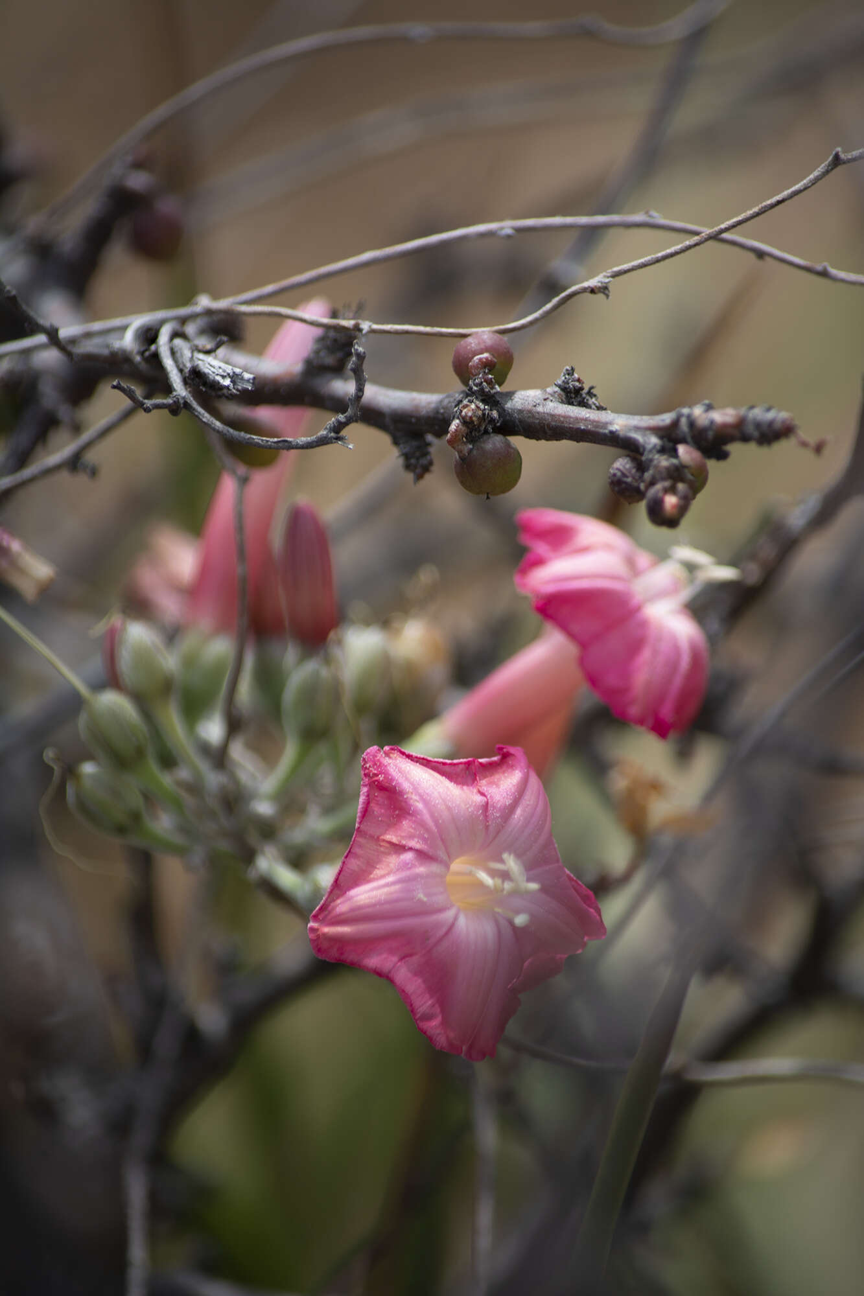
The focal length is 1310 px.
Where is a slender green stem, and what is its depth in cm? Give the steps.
Location: (628, 1133)
Endpoints: (579, 1291), (685, 959)
Span in the image = √((685 − 579)² + (1291 − 959)²) = 349 px
Real span ≈ 4.3 cm
Distance = focal length × real span ÷ span in the image = 1310 × 4.3 ÷ 349 = 16.1 cm
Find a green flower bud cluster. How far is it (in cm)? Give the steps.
Location: (235, 777)
Endpoints: (67, 790), (445, 682)
Span in the image = √((445 − 67)² + (790 − 682)²) = 393 px
Real span ≈ 6.0 cm
Distance = focal length × real span ÷ span in the image = 1310 × 6.0 ÷ 393 = 20.0 cm
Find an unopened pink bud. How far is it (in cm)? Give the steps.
Location: (305, 578)
Endpoints: (301, 500), (309, 647)
Span in the image = √((309 − 301)² + (647 − 500)²) = 147 px
Real span ≈ 2.2 cm
Distance = focal length × real span ÷ span in the image = 1310 × 2.2 ÷ 147 = 19.6 cm
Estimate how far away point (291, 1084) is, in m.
0.287
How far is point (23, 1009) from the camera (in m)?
0.228
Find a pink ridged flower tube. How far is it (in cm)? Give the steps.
Location: (257, 504)
Endpoints: (213, 631), (317, 297)
Span in the image = √((317 − 213)² + (631 − 297)²) = 350 px
Real span ≈ 5.6 cm
Distance = focal length × real span ÷ span in the image = 1310 × 5.6 ÷ 350 = 21.0 cm
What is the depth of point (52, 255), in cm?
22.6
